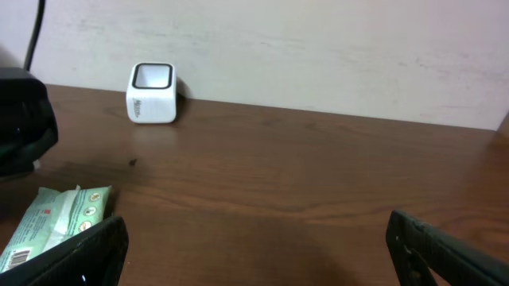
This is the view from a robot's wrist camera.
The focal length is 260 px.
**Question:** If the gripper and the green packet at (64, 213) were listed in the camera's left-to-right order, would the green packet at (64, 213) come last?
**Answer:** no

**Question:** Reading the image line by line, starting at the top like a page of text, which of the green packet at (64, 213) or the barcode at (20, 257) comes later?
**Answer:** the barcode

